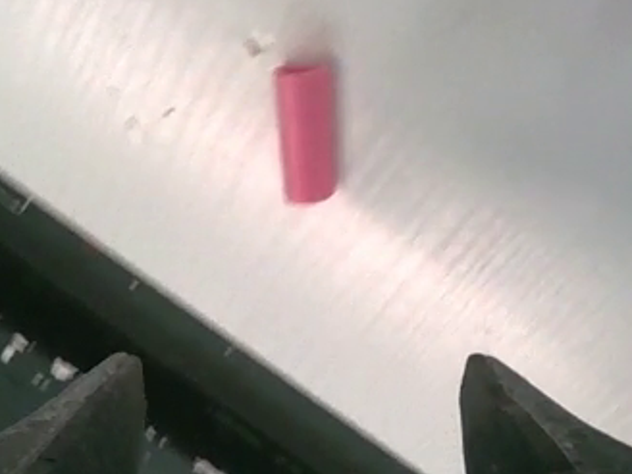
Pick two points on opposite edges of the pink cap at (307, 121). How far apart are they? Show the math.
Actual span ≈ 3.2 cm
Edge pixels: (303, 62), (313, 202)
Span in pixels = √((313 − 303)² + (202 − 62)²) = 140 px
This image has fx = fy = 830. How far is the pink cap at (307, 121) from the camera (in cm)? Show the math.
Depth = focal length × actual span / span in pixels = 830 × 3.2 / 140 = 19.0 cm
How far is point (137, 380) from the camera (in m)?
0.142
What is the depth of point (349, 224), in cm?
20.1
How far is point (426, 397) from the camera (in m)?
0.214
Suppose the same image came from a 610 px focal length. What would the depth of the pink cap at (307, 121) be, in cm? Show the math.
Depth = focal length × actual span / span in pixels = 610 × 3.2 / 140 = 13.9 cm
